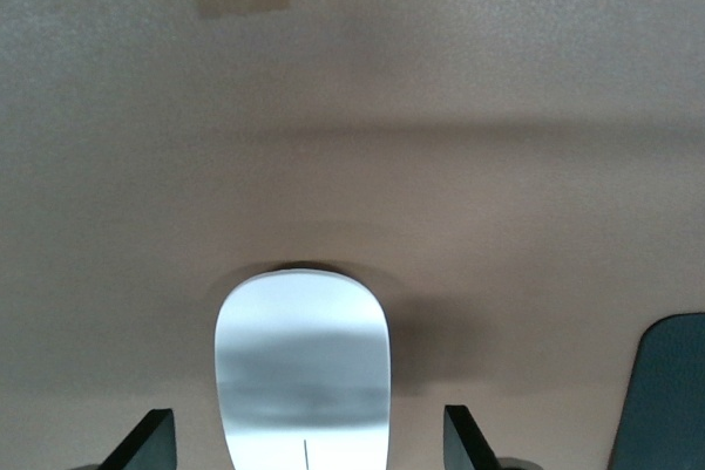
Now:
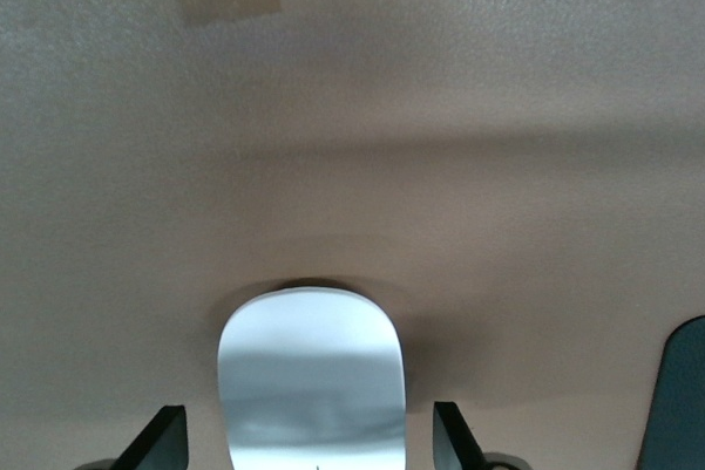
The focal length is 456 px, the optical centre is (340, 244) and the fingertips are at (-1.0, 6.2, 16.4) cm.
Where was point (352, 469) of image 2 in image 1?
[338, 445]
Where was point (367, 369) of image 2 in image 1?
[356, 351]
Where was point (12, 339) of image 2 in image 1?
[20, 307]
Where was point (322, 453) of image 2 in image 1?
[310, 430]
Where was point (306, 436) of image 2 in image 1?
[295, 412]
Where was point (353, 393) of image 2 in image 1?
[341, 373]
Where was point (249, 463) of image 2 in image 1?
[241, 438]
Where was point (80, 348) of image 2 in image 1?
[85, 319]
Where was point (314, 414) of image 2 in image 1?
[303, 392]
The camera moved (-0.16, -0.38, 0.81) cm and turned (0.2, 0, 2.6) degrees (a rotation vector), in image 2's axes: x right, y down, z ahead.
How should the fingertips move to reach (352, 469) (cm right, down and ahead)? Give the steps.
Match in image 1: (338, 445)
Lens distortion: small
Without the rotation = (338, 445) rotated by (-0.2, 0, -2.6) degrees = (347, 447)
Disparity in y = 447 - 469 = -22 px
Pixels from centre = 447 - 244 = 203 px
Depth = (focal length * move down - pixels from centre * move ahead) / disparity = (456 * (-0.38) - 203 * 0.81) / (-22) = (-173.28 - 164.43) / (-22) = -337.71 / (-22) = 15.4 cm
Right of the camera = (x - centre x) * depth / focal length = (352 - 340) * 15.4 / 456 = 0.4 cm
Down from the camera = (y - centre y) * depth / focal length = (469 - 244) * 15.4 / 456 = 7.6 cm
From the fingertips = (right, down, depth) - fingertips = (0.4, 7.6, 15.4) - (-1.0, 6.2, 16.4) = (1.4, 1.4, -1.0) cm
Between the fingers? maybe
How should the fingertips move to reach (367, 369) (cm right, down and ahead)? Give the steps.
Match in image 1: (356, 351)
Lens distortion: small
Without the rotation = (356, 351) rotated by (-0.2, 0, -2.6) degrees = (361, 352)
Disparity in y = 352 - 369 = -17 px
Pixels from centre = 352 - 244 = 108 px
Depth = (focal length * move down - pixels from centre * move ahead) / disparity = (456 * (-0.38) - 108 * 0.81) / (-17) = (-173.28 - 87.48) / (-17) = -260.76 / (-17) = 15.3 cm
Right of the camera = (x - centre x) * depth / focal length = (367 - 340) * 15.3 / 456 = 0.9 cm
Down from the camera = (y - centre y) * depth / focal length = (369 - 244) * 15.3 / 456 = 4.2 cm
From the fingertips = (right, down, depth) - fingertips = (0.9, 4.2, 15.3) - (-1.0, 6.2, 16.4) = (1.9, -2.0, -1.1) cm
Between the fingers? no
